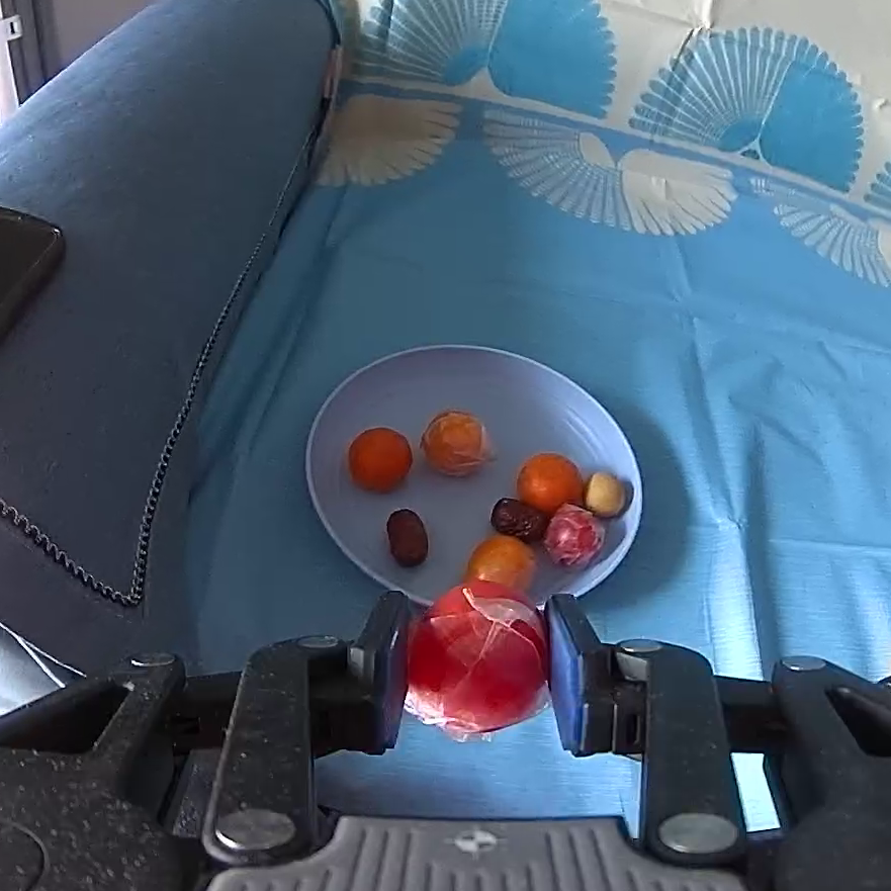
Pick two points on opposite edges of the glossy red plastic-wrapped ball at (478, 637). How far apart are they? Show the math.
Physical span ≈ 3.1 cm
Endpoints: (475, 735), (480, 579)
Span in the image = sqrt((480 - 475)^2 + (735 - 579)^2) = 156 px
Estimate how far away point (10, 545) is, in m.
0.243
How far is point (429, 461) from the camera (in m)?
0.449
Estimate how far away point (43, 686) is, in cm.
28.1
